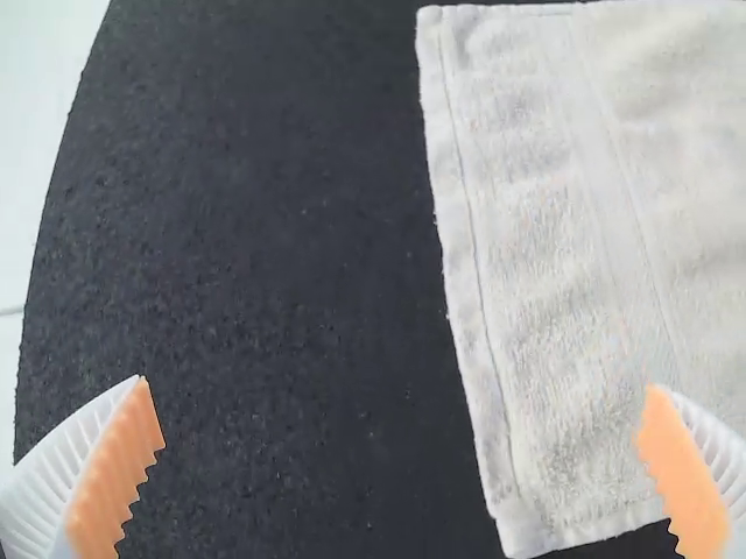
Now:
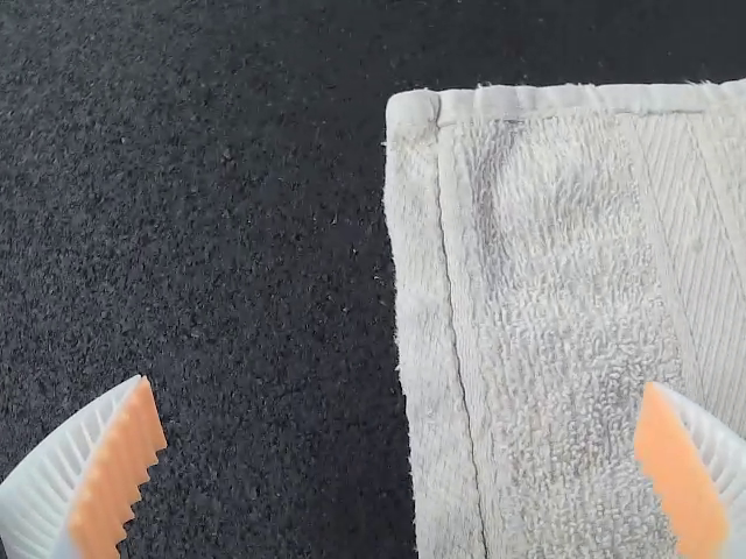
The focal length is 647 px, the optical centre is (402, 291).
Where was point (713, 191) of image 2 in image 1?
[573, 39]
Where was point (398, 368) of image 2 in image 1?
[418, 101]
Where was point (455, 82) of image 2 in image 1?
[447, 3]
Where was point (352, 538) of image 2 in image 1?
[395, 165]
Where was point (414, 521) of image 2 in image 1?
[425, 156]
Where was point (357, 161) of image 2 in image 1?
[400, 32]
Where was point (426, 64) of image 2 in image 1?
out of view
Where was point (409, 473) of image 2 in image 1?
[423, 138]
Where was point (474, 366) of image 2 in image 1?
[453, 97]
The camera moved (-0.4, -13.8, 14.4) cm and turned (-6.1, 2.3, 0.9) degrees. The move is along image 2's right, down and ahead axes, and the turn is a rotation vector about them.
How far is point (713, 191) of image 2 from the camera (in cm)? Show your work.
Match in image 1: (573, 39)
Lens distortion: too large to triangulate
Estimated depth ≈ 14.4 cm
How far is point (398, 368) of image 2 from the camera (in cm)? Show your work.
Match in image 1: (418, 101)
Lens distortion: too large to triangulate
Estimated depth ≈ 14.0 cm
